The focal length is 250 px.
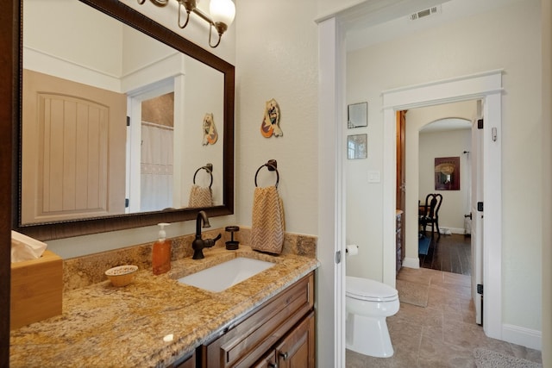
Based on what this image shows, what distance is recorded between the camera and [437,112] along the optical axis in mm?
3773

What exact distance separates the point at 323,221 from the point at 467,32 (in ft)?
7.59

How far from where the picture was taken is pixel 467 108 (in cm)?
379

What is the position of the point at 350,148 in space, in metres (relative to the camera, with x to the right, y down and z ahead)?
(0.84, -0.40, 2.83)

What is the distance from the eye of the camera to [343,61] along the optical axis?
1.32m

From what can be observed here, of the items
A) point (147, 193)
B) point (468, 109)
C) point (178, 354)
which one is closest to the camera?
point (178, 354)

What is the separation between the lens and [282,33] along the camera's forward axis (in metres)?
1.43

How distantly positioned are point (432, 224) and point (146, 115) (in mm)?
6464

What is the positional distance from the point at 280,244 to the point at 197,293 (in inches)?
22.2

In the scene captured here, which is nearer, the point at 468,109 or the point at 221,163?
the point at 221,163

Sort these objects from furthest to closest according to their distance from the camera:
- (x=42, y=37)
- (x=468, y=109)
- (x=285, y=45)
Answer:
(x=468, y=109) > (x=285, y=45) > (x=42, y=37)

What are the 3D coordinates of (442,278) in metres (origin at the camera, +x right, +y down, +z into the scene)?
(2.14, 1.21, 3.23)

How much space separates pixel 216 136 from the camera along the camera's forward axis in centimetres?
149

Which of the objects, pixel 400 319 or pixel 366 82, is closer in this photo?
pixel 400 319

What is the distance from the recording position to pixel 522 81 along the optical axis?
1.96m

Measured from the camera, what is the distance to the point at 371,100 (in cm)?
273

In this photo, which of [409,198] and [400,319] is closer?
[400,319]

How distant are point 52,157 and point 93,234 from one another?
31 cm

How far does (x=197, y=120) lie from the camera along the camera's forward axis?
1.40 meters

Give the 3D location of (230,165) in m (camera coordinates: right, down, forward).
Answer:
(-0.28, -0.11, 1.55)

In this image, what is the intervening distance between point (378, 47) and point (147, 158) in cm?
267

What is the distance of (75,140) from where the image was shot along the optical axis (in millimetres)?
919

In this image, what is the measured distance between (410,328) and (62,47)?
286 centimetres
